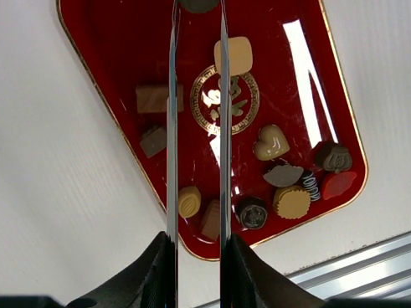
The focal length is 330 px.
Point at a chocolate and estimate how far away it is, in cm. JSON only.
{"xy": [272, 145], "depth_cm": 26.3}
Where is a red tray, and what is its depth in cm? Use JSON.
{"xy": [105, 35], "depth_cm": 23.6}
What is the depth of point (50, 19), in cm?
23.1
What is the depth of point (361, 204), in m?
0.302
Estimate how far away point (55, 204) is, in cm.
27.9
